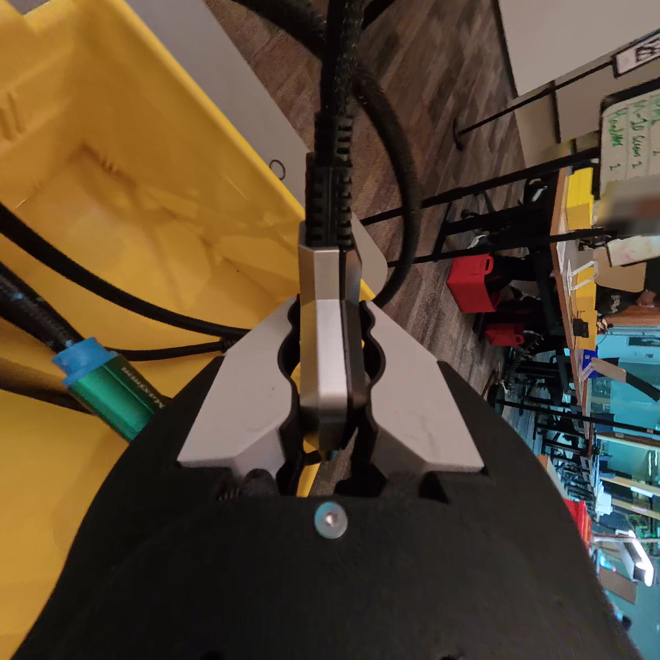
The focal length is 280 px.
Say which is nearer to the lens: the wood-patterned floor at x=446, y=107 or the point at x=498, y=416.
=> The point at x=498, y=416
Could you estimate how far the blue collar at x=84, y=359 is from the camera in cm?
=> Approximately 9.6 centimetres
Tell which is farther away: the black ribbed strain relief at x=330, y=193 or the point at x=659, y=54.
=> The point at x=659, y=54
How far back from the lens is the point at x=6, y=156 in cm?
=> Approximately 12.2 centimetres
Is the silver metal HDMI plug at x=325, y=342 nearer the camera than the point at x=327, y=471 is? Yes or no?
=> Yes
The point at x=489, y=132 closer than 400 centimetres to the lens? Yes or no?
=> Yes
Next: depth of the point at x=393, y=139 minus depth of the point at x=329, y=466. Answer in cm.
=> Approximately -122.5 centimetres
